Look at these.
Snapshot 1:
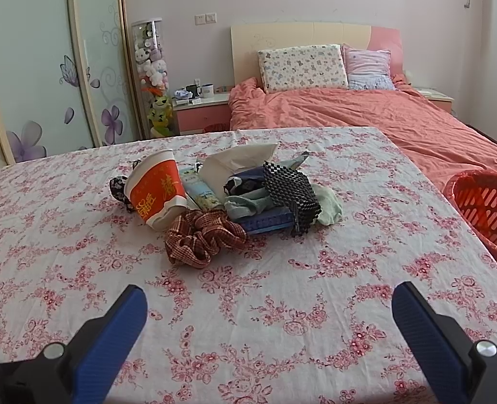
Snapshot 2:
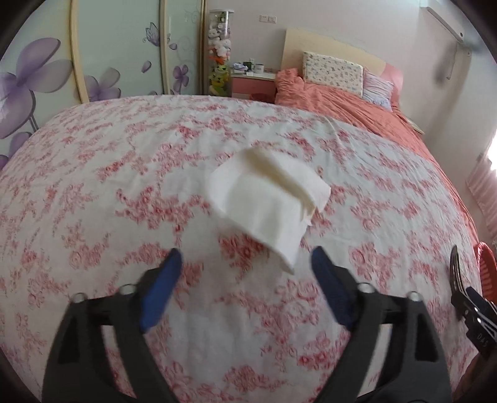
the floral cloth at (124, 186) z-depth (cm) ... 17.1
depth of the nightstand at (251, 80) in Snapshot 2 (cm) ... 153.7
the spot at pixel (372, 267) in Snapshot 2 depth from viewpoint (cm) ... 13.6
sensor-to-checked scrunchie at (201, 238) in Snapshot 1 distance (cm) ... 30.7
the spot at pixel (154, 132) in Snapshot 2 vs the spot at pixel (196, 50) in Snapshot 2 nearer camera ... spot at pixel (154, 132) in Snapshot 2
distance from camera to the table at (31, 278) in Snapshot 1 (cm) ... 30.4
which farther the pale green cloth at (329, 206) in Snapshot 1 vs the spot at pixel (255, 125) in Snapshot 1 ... spot at pixel (255, 125) in Snapshot 1
